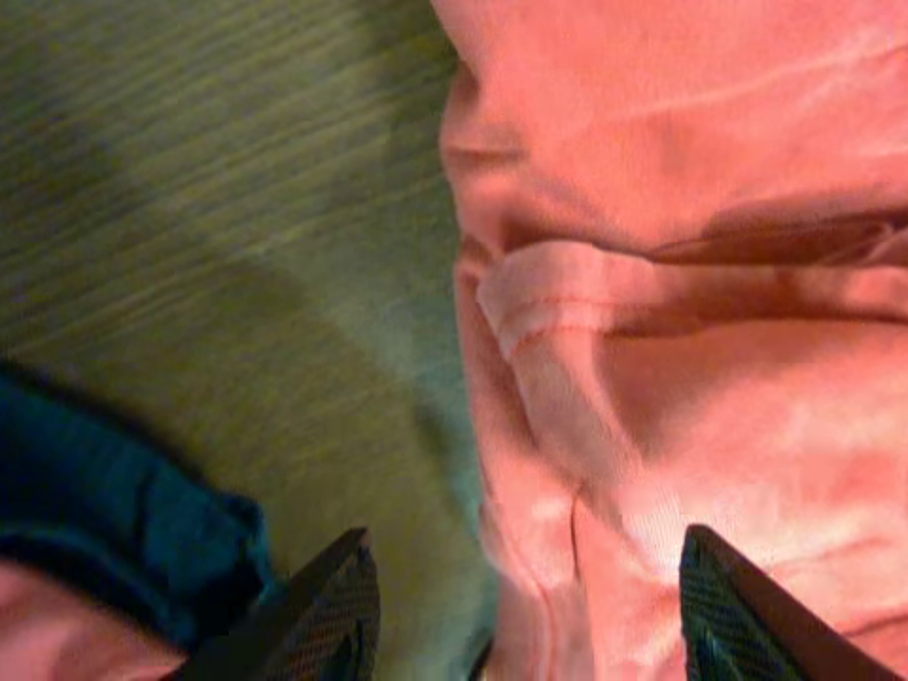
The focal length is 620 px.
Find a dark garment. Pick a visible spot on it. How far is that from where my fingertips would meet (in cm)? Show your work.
Where the fingertips would meet: pixel (527, 559), depth ≈ 9.5 cm
Dark garment: pixel (59, 494), depth ≈ 16.3 cm
Ahead = object depth − fingertip depth = 16.3 − 9.5 = 6.8 cm
Right of the fingertips ≈ -12.6 cm
Down from the fingertips ≈ 0.7 cm
Total distance = √(ahead² + right² + down²) = √(6.8² + (-12.6)² + 0.7²) = 14.3 cm
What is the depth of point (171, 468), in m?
0.171
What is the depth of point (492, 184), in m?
0.145
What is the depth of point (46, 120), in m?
0.158
